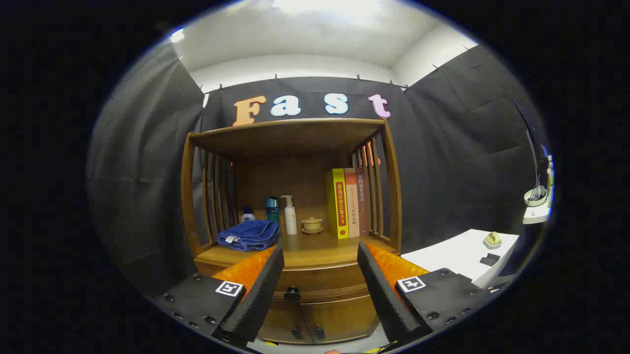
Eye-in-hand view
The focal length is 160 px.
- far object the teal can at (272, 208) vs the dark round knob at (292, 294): the teal can
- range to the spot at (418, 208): 103.8 cm
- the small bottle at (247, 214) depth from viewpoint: 67.1 cm
